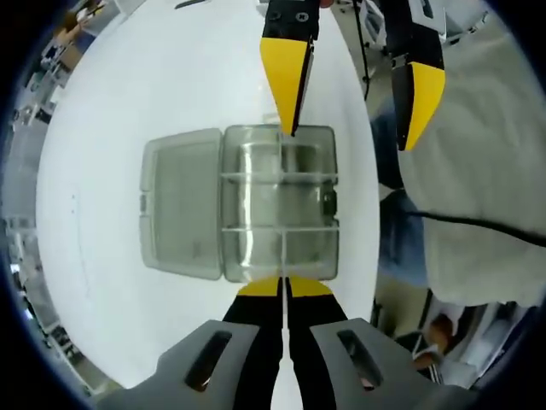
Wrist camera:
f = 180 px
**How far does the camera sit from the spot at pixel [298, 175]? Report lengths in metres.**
0.173 m

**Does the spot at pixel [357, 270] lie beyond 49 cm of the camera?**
No

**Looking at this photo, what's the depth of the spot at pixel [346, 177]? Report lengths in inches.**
8.9 in

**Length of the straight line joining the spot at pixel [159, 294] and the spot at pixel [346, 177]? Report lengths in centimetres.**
32.2 cm

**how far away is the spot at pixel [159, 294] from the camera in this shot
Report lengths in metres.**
0.201 m

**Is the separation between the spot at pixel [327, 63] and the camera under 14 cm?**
No

